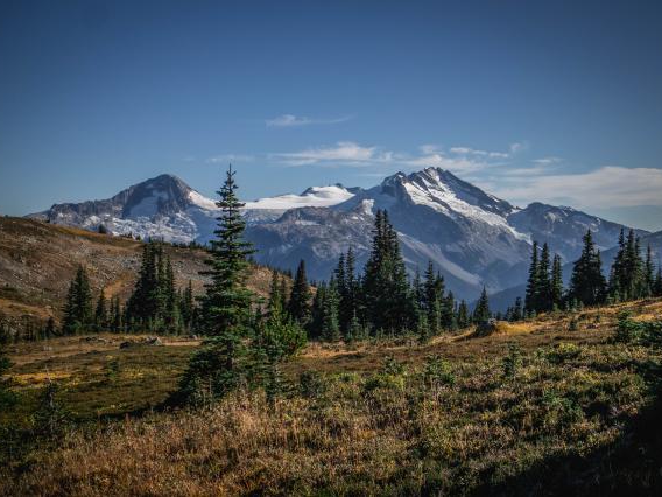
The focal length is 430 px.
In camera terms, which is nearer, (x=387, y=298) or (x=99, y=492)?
(x=99, y=492)

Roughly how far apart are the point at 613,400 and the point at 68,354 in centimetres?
6739

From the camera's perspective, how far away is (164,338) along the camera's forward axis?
77.7m

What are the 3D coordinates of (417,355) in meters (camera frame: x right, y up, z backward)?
(6.38, -7.87, -31.78)

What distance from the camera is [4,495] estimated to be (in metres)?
8.39

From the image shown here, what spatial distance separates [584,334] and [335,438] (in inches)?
967

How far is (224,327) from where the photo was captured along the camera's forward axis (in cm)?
2188

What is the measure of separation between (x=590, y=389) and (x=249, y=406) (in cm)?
882

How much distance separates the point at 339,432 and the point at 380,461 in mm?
2101

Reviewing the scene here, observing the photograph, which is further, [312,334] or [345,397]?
[312,334]

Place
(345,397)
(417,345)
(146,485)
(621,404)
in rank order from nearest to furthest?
(146,485), (621,404), (345,397), (417,345)

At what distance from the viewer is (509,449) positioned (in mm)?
7567

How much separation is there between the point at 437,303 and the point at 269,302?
50.1 meters

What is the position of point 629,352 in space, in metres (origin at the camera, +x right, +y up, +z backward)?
(10.62, -3.72, -15.22)

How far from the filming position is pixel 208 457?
874 cm

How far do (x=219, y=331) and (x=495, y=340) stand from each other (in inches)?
832

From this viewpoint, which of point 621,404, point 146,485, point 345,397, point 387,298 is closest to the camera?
point 146,485

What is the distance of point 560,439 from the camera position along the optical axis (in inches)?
310

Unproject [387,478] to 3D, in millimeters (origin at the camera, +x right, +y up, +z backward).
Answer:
(923, -3765, -7066)

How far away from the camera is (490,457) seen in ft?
23.9

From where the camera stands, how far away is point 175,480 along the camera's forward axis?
766 centimetres

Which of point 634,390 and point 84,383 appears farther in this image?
point 84,383

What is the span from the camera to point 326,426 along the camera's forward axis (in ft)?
32.4
